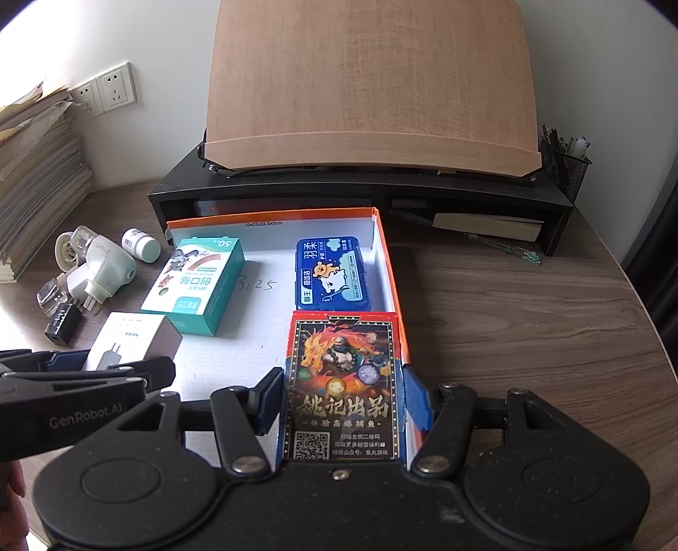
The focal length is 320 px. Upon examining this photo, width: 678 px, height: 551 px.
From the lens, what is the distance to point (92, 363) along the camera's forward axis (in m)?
0.153

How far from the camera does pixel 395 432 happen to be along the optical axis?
118mm

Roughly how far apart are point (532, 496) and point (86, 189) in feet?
2.602

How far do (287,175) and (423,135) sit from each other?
0.478 feet

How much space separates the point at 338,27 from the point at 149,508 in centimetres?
40.8

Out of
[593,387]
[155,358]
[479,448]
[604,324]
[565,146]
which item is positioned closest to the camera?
[155,358]

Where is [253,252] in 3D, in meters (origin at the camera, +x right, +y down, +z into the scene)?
(-0.094, -0.048, 0.331)

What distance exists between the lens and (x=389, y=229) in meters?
0.364

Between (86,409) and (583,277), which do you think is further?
(583,277)

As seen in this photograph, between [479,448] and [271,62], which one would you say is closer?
[479,448]

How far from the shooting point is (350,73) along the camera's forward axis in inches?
11.02

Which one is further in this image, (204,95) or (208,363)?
(204,95)

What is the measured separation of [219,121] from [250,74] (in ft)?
0.213

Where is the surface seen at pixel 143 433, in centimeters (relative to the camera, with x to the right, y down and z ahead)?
(-4.6, 3.2, 5.9)

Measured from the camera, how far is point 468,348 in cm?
25.3

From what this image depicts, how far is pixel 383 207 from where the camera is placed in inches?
14.08

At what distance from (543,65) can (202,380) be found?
0.616 m

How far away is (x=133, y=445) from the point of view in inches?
2.12

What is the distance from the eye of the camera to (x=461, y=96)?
0.925ft

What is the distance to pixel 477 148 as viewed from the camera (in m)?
0.287

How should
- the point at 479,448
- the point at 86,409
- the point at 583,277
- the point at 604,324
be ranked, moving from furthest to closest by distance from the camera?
the point at 583,277 → the point at 604,324 → the point at 479,448 → the point at 86,409

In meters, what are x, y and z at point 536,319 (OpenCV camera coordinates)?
(0.193, 0.022, 0.270)

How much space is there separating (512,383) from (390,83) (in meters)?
0.320
